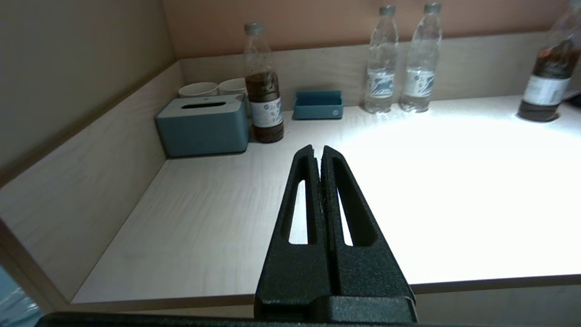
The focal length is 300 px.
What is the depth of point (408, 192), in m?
0.453
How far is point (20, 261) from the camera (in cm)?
28.0
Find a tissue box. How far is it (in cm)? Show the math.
Pixel: (202, 124)
Opposite edges: (157, 129), (247, 122)
Size in the image = sqrt((247 - 157)^2 + (129 - 122)^2) = 90 px
Physical size: about 16.8 cm
Depth = focal length * physical size / size in the image = 300 * 16.8 / 90 = 56.0 cm
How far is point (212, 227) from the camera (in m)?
0.417
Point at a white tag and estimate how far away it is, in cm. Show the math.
Pixel: (545, 89)
Opposite edges: (545, 105), (547, 78)
Size in the image = sqrt((547 - 545)^2 + (105 - 78)^2) = 27 px
Physical size: about 5.3 cm
Depth = focal length * physical size / size in the image = 300 * 5.3 / 27 = 58.9 cm
